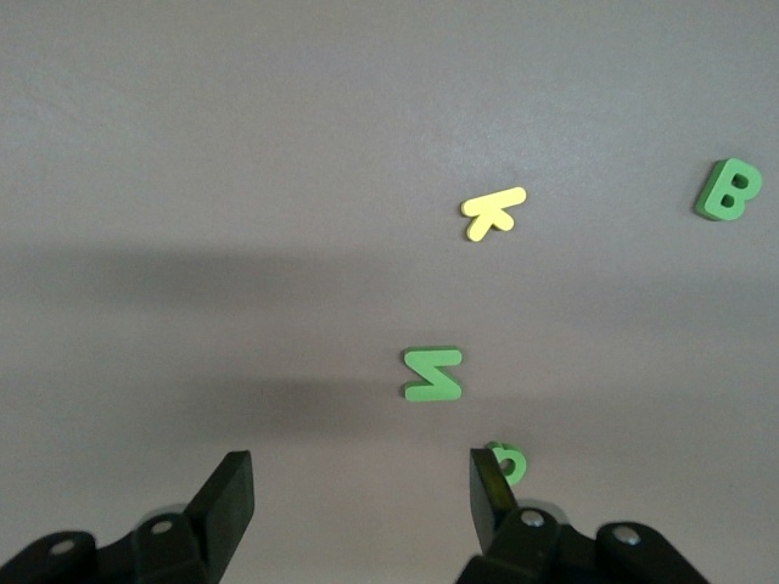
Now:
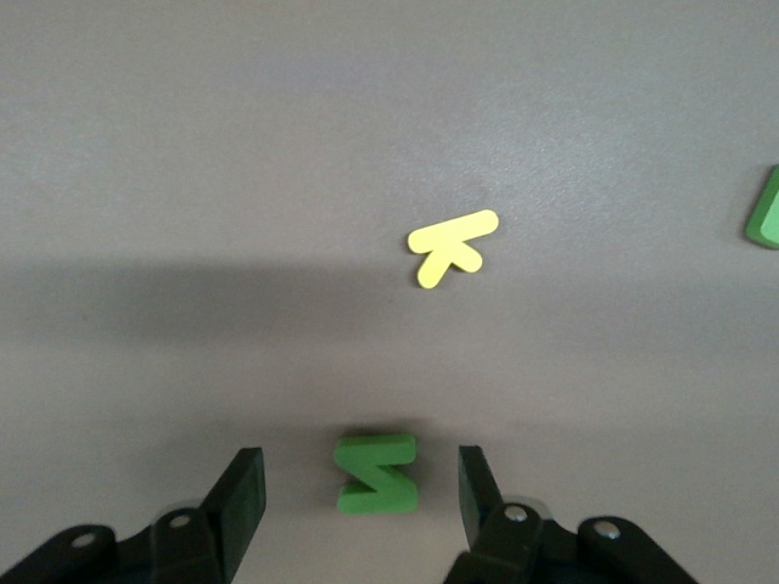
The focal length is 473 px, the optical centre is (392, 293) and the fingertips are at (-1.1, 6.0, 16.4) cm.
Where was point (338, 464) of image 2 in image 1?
[407, 363]
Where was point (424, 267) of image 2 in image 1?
[473, 226]
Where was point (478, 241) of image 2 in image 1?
[511, 209]
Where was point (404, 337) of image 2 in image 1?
[456, 277]
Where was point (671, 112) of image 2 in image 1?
[647, 121]
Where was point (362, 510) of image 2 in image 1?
[421, 397]
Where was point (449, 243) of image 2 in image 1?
[491, 210]
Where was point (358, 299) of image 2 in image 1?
[425, 248]
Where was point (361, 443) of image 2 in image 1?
[423, 350]
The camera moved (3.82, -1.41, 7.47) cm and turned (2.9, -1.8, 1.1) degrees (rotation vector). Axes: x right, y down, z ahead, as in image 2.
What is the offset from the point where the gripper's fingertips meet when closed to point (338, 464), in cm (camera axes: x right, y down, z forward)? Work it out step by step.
Match in image 1: (407, 363)
Lens distortion: small
Without the rotation = (407, 363) rotated by (-2.9, 1.8, -1.1) degrees = (424, 387)
Shift in x = 424 - 338 = 86 px
Pixels from centre = 424 - 392 = 32 px
Depth = (focal length × move right - pixels from centre × move ahead) / shift = (473 × 3.82 - 32 × 7.47) / 86 = (1806.86 - 239.04) / 86 = 1567.82 / 86 = 18.2 cm
Right of the camera = (x - centre x) × depth / focal length = (338 - 392) × 18.2 / 473 = -2.1 cm
Down from the camera = (y - centre y) × depth / focal length = (464 - 293) × 18.2 / 473 = 6.6 cm
From the fingertips = (right, down, depth) - fingertips = (-2.1, 6.6, 18.2) - (-1.1, 6.0, 16.4) = (-1.0, 0.6, 1.8) cm
Between the fingers? no
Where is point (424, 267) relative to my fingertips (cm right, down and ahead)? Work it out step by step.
Match in image 1: (473, 226)
Lens distortion: small
Without the rotation = (473, 226) rotated by (-2.9, 1.8, -1.1) degrees = (487, 248)
Shift in x = 487 - 424 = 63 px
Pixels from centre = 487 - 392 = 95 px
Depth = (focal length × move right - pixels from centre × move ahead) / shift = (473 × 3.82 - 95 × 7.47) / 63 = (1806.86 - 709.65) / 63 = 1097.21 / 63 = 17.4 cm
Right of the camera = (x - centre x) × depth / focal length = (424 - 392) × 17.4 / 473 = 1.2 cm
Down from the camera = (y - centre y) × depth / focal length = (267 - 293) × 17.4 / 473 = -1.0 cm
From the fingertips = (right, down, depth) - fingertips = (1.2, -1.0, 17.4) - (-1.1, 6.0, 16.4) = (2.3, -7.0, 1.0) cm
Between the fingers? no
